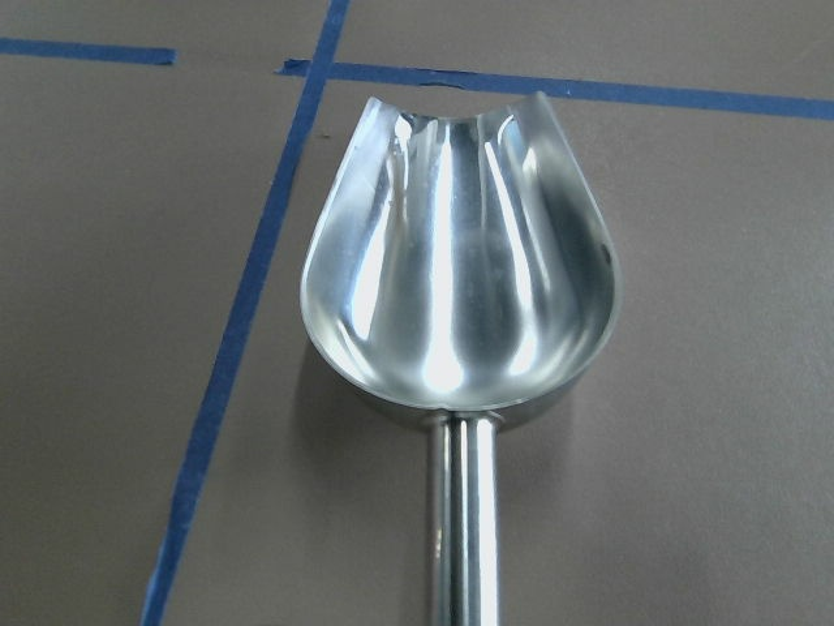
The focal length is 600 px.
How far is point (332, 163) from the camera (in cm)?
26.0
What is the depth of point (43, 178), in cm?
26.8
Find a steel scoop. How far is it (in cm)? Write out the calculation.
Pixel: (461, 296)
Endpoints: (301, 287), (563, 389)
Size in the image = √((563 - 301)² + (389 - 287)²) = 281 px
True size ≈ 9.0 cm
Depth = focal length · true size / size in the image = 600 · 9.0 / 281 = 19.2 cm
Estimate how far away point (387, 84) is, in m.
0.275
